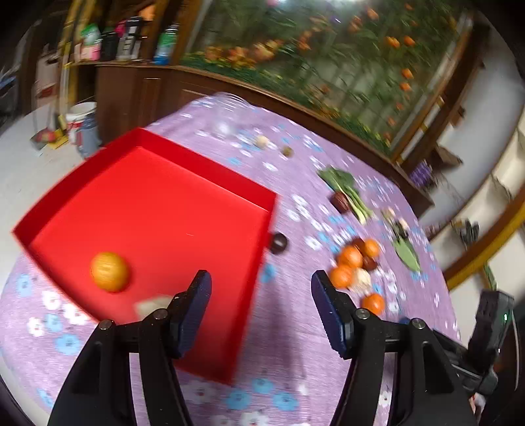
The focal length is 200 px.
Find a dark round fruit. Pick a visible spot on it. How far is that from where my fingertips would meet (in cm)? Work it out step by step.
Where the fingertips would meet: pixel (261, 273), depth ≈ 13.1 cm
Dark round fruit: pixel (279, 242), depth ≈ 24.1 cm
Ahead = object depth − fingertip depth = 24.1 − 13.1 = 11.0 cm
Right of the fingertips ≈ 2.2 cm
Down from the fingertips ≈ -0.9 cm
Distance = √(ahead² + right² + down²) = √(11.0² + 2.2² + (-0.9)²) = 11.3 cm
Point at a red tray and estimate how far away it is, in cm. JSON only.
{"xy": [148, 200], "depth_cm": 21.3}
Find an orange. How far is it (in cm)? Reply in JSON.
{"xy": [110, 271], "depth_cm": 12.0}
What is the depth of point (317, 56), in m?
0.962
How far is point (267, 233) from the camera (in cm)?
22.5
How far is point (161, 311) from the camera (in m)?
0.073
